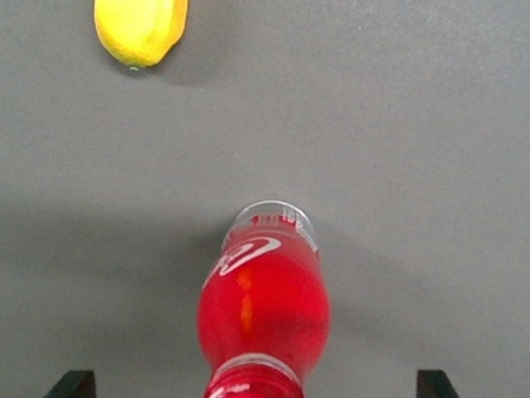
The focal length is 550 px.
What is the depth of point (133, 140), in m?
0.301
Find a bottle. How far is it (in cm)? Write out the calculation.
Position in the image: (264, 316)
Edge pixels: (200, 343), (324, 343)
Size in pixels = 324 - 200 = 124 px
Real size ≈ 4.3 cm
Distance from the camera = focal length * real size / size in pixels = 550 * 4.3 / 124 = 19.1 cm
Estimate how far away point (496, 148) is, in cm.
30.6
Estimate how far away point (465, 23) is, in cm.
29.4
